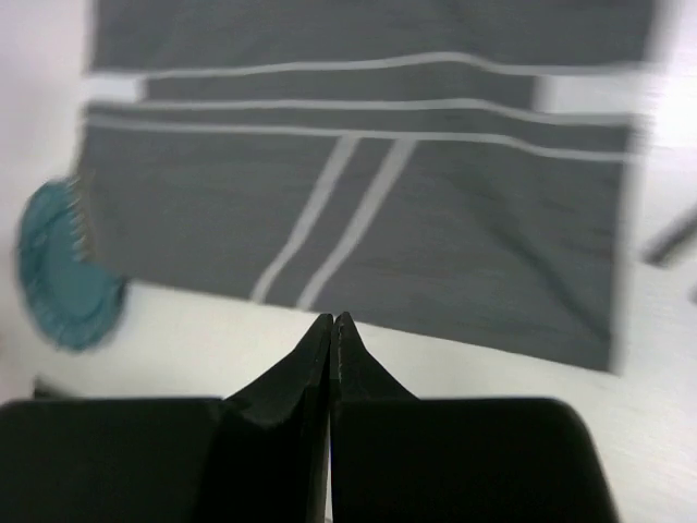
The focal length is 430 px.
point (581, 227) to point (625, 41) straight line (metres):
0.11
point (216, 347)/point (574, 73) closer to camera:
point (574, 73)
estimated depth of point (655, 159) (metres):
0.25
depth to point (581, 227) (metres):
0.26
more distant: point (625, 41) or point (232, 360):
point (232, 360)
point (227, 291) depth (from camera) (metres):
0.41
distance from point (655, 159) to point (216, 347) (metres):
0.39
